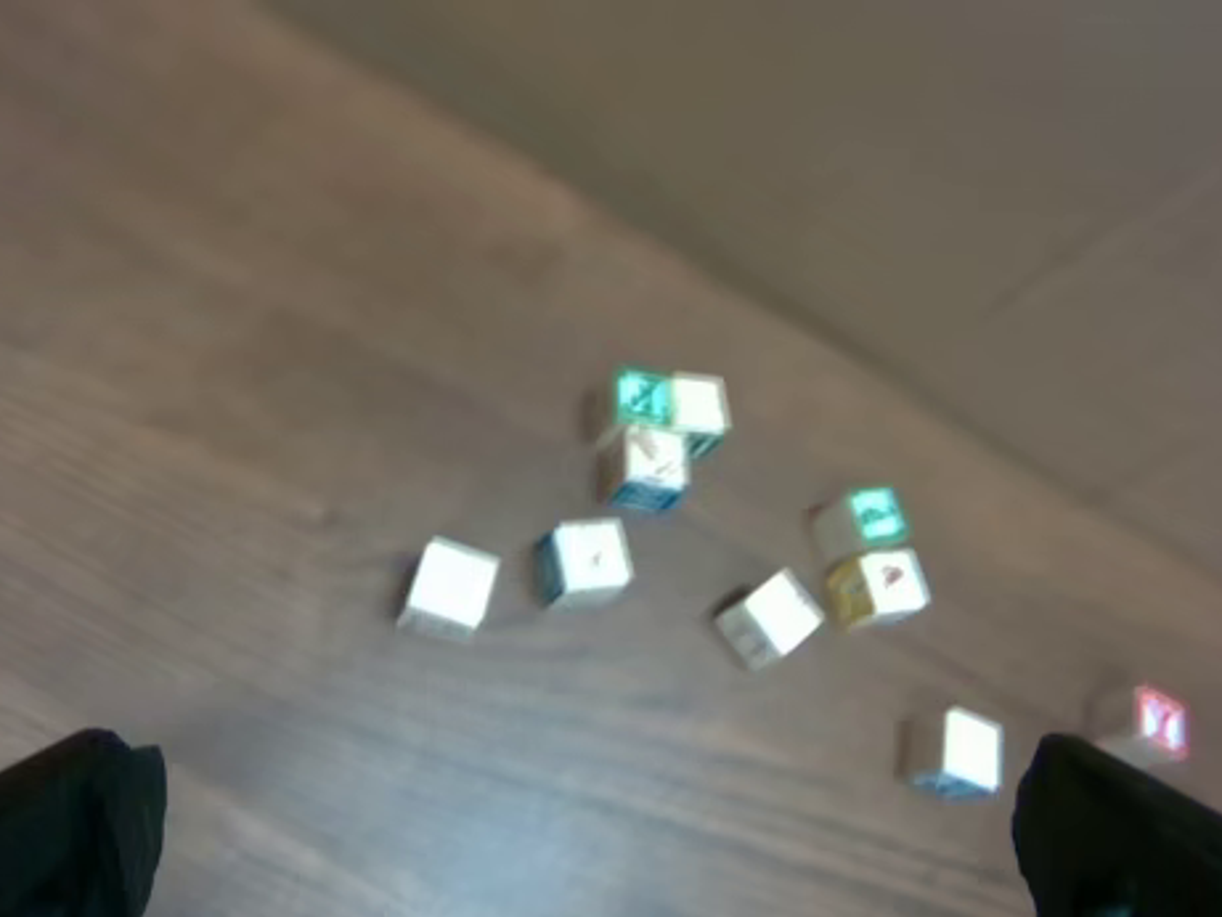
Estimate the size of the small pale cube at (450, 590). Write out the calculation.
True size ≈ 3.9 cm
Edge pixels: (436, 634), (466, 546)
Size in the image = √((466 − 436)² + (634 − 546)²) = 93 px
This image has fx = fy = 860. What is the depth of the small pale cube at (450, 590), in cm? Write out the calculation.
Distance = focal length × true size / size in the image = 860 × 3.9 / 93 = 36.1 cm
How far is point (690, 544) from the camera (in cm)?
44.3
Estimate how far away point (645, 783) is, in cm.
37.9
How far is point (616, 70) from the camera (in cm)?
46.3
